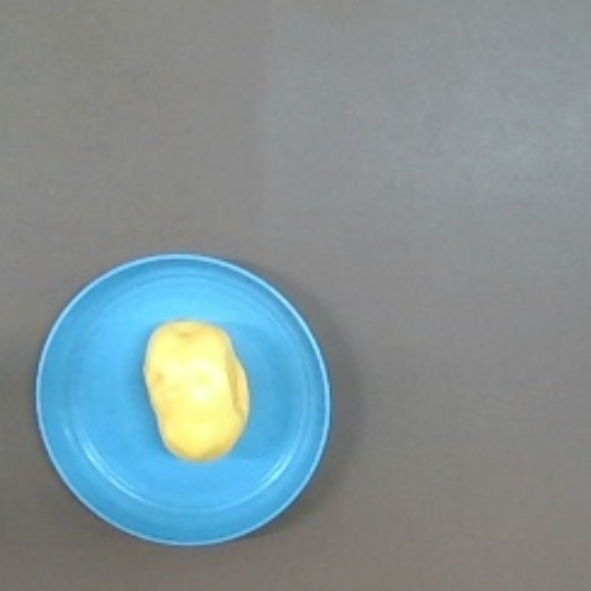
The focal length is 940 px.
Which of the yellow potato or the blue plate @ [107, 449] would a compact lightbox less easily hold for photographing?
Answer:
The blue plate
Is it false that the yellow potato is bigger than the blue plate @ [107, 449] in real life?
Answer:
Yes
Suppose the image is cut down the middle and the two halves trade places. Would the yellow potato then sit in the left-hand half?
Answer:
No
